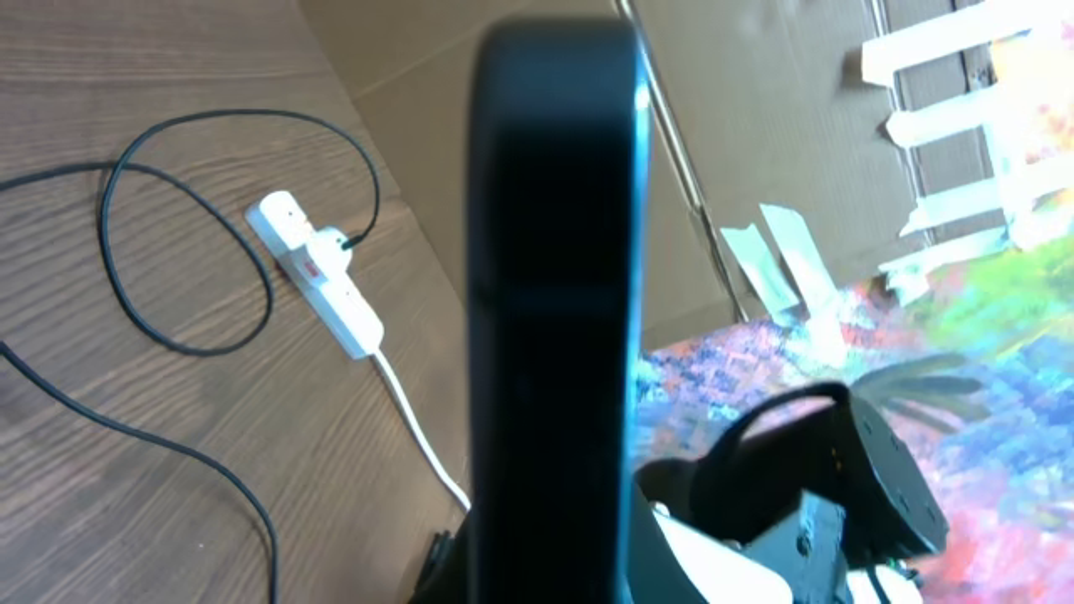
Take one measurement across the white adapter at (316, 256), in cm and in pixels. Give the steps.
Real span: about 20.1 cm
Edge pixels: (270, 195), (380, 339)
Apparent span = sqrt((380 - 270)^2 + (339 - 195)^2) = 181 px
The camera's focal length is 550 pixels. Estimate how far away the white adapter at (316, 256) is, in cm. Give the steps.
Distance = focal length * real span / apparent span = 550 * 20.1 / 181 = 61.1 cm
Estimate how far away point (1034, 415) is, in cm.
97.0
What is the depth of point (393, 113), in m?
0.88
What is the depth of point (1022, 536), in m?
1.08
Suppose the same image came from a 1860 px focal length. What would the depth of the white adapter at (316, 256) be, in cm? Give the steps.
Distance = focal length * real span / apparent span = 1860 * 20.1 / 181 = 206.6 cm
